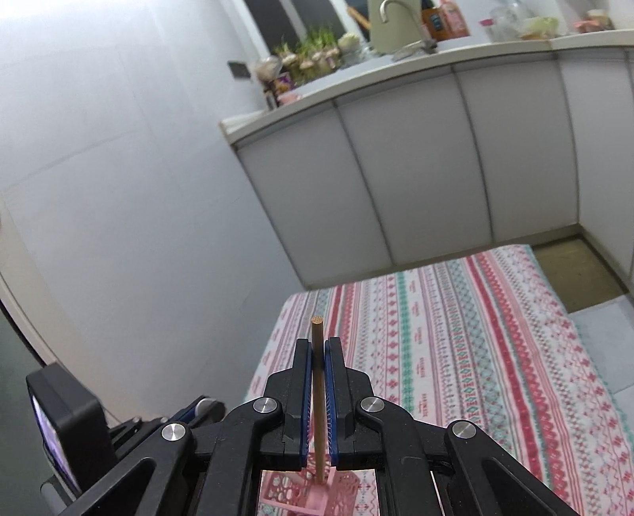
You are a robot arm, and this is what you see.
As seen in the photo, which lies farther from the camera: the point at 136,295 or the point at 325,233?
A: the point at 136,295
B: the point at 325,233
B: the point at 325,233

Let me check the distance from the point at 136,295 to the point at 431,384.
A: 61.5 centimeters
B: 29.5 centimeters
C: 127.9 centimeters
A: 61.5 centimeters

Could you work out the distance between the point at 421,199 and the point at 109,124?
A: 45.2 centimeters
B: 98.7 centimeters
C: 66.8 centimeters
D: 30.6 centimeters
B: 98.7 centimeters

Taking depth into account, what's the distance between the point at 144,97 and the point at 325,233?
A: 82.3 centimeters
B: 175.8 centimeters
A: 82.3 centimeters

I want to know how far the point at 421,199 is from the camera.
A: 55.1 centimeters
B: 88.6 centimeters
B: 88.6 centimeters

